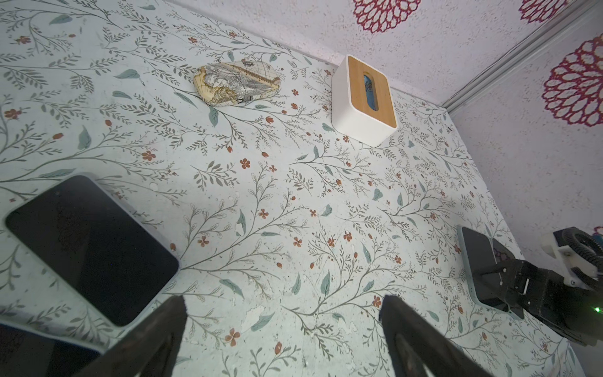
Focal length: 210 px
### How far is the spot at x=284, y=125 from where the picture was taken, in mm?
394

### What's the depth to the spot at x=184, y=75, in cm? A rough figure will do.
35

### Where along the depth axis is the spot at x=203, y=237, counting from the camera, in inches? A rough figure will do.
10

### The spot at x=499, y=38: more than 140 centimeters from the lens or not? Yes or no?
no

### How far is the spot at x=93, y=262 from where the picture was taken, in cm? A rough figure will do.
20

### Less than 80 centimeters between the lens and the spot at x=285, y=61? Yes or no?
yes

